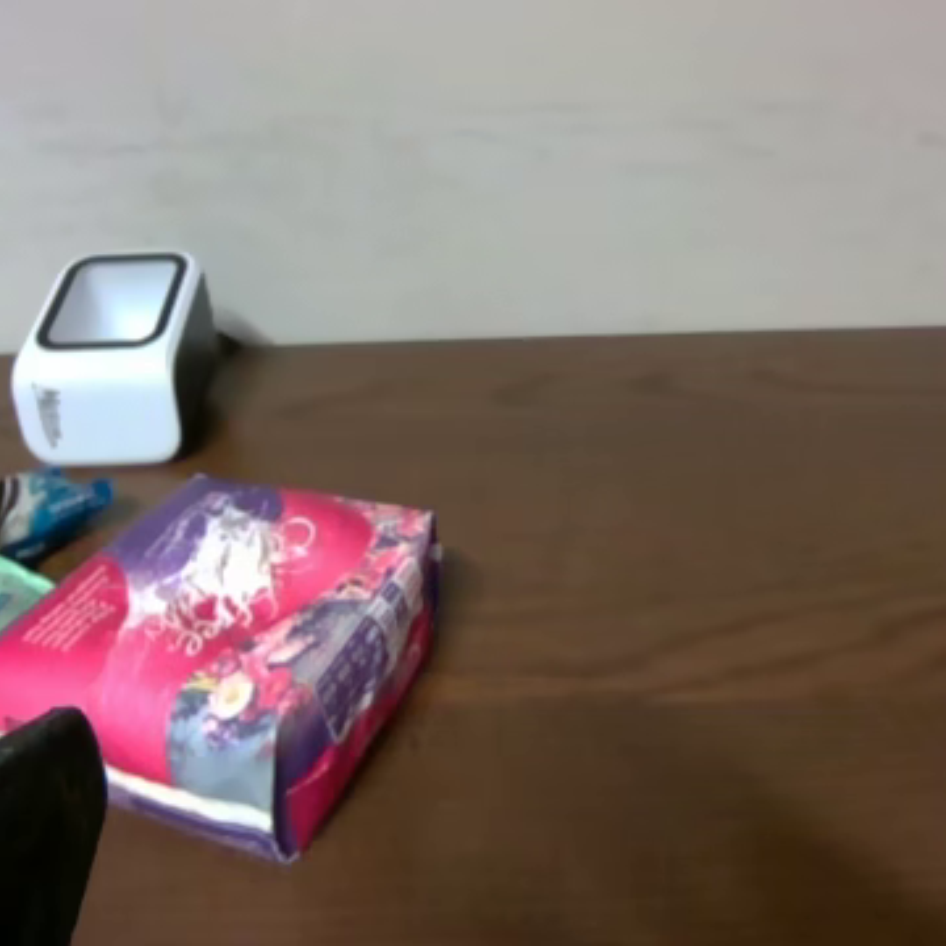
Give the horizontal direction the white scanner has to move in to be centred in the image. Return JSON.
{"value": "right"}
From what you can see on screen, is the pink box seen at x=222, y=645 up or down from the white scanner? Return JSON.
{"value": "down"}
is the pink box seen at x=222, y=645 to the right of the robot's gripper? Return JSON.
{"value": false}
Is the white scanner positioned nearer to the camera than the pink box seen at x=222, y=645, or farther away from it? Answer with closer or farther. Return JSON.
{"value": "farther"}
